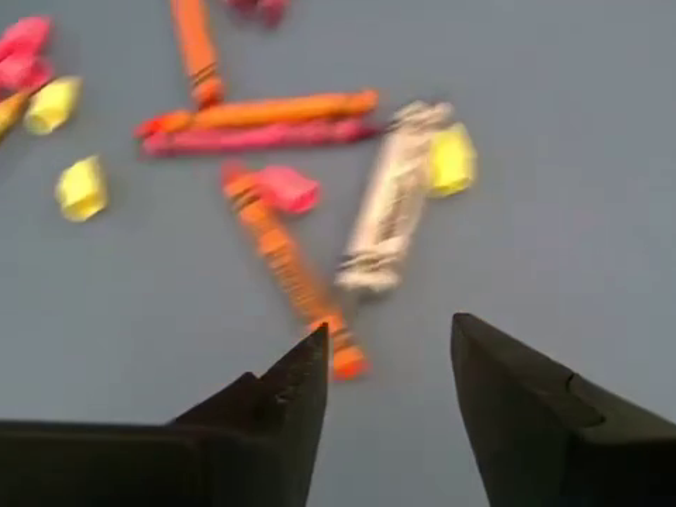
What margin of depth does the point at (503, 82) have over the point at (455, 278) (m)?
Answer: About 0.033 meters
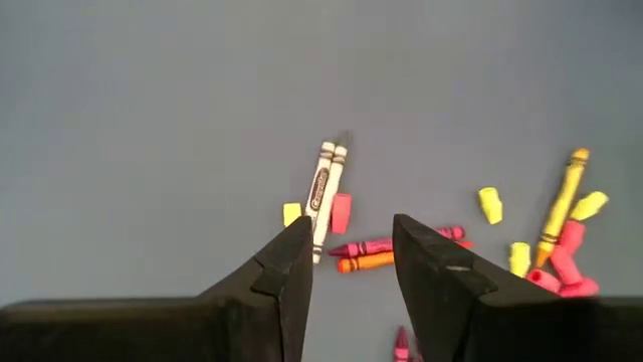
What margin of depth does the point at (511, 198) have over the point at (456, 300) (m)?
Answer: About 0.166 meters
